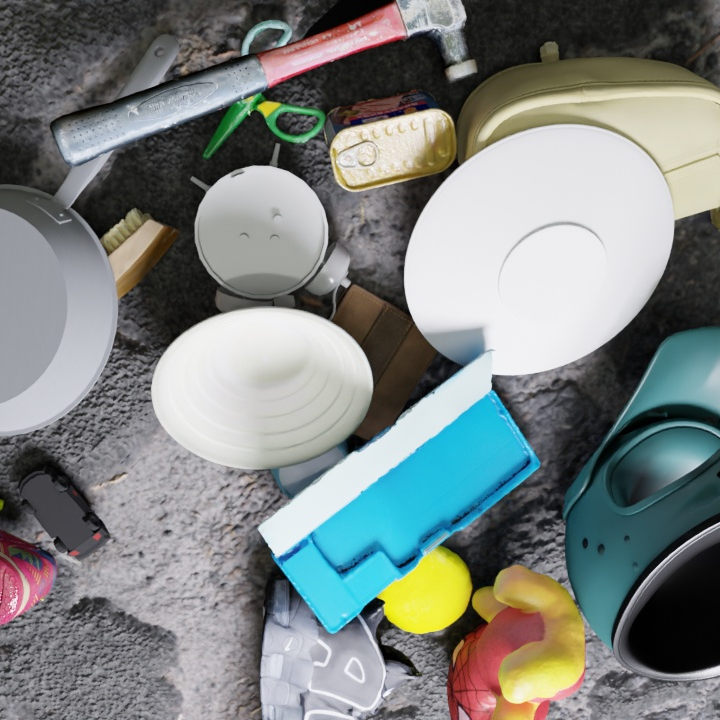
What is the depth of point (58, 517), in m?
0.797
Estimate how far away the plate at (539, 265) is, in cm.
73.9
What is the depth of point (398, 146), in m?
0.707
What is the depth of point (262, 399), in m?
0.726
